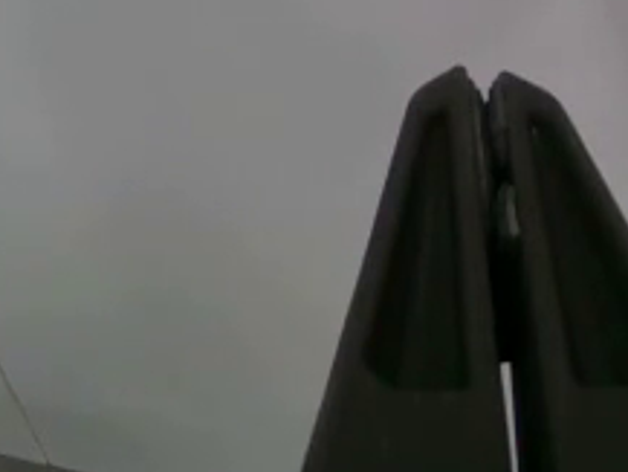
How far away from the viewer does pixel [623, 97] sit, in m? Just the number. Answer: 0.310
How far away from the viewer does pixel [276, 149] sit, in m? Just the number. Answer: 0.407
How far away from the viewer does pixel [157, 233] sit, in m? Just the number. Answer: 0.479
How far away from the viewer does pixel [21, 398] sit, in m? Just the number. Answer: 0.668
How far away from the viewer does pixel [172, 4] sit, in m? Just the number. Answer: 0.370
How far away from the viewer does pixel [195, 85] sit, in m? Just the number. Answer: 0.397
